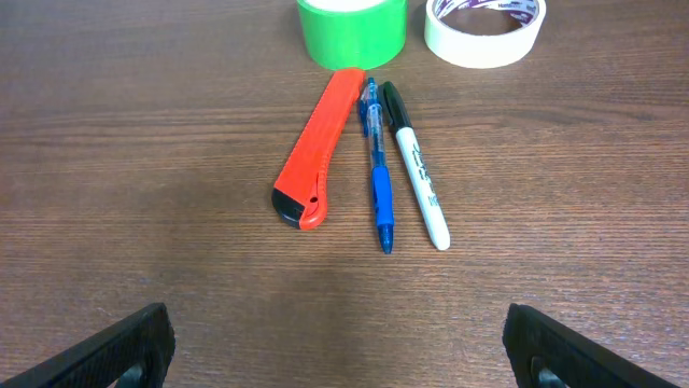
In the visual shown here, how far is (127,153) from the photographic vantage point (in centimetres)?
27.3

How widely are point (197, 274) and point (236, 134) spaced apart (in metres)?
0.111

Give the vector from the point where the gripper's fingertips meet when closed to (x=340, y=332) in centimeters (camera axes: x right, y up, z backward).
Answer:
(0.0, -3.9, -9.1)

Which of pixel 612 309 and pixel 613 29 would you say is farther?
pixel 613 29

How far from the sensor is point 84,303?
21.1cm

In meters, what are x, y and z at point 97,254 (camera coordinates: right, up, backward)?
(-0.161, -0.041, -0.228)

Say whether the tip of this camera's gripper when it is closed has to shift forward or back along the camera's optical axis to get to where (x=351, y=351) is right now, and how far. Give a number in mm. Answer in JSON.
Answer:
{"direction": "forward", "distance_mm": 85}

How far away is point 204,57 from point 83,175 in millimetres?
146

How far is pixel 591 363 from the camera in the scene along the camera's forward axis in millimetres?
64

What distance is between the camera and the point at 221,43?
0.336 m

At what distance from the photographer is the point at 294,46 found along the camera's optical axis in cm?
31.9

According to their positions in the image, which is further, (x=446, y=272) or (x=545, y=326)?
(x=446, y=272)

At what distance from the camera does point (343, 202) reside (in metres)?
0.227

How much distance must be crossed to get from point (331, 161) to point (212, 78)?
0.488 ft

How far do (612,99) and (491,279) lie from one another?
168 millimetres

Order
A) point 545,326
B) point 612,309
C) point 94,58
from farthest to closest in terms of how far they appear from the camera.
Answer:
point 94,58 → point 612,309 → point 545,326

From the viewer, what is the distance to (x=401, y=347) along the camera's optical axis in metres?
0.178

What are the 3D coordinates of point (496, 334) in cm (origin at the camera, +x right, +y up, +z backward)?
(7.9, -7.2, -17.6)

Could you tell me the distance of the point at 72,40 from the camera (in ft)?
1.224

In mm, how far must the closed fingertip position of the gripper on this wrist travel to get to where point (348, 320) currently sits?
100

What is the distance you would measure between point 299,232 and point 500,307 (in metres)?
0.121

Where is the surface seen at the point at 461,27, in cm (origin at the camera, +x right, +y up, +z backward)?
(10.6, 14.6, -30.6)

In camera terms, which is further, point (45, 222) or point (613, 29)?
point (613, 29)

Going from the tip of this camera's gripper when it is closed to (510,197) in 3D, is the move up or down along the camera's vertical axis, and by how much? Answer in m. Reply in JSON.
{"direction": "up", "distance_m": 0.032}

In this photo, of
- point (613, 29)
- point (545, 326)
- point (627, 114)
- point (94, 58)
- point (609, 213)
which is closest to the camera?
point (545, 326)

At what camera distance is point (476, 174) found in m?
0.226

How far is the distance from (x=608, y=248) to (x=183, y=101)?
32.2 centimetres
